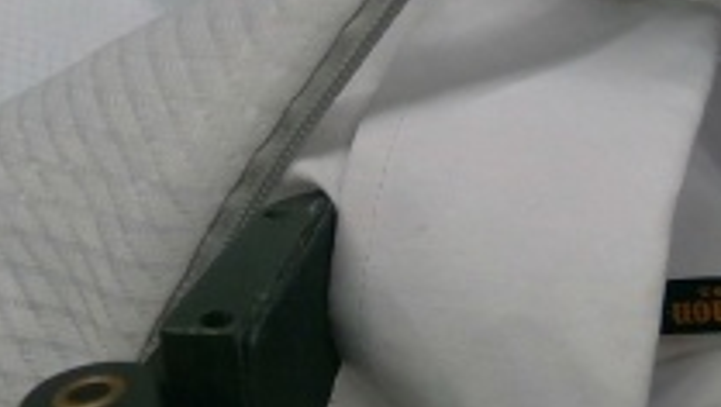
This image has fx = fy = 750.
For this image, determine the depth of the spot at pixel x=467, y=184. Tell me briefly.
Maybe 8.7 centimeters.

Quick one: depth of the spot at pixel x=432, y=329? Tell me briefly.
That's 8.2 centimeters.

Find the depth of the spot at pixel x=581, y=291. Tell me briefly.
7.7 centimeters or so.

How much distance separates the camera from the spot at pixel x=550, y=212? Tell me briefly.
8.3 centimeters from the camera.

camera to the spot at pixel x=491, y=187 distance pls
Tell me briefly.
Looks like 8.6 centimeters.

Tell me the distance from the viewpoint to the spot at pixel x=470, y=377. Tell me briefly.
7.9 centimeters from the camera.

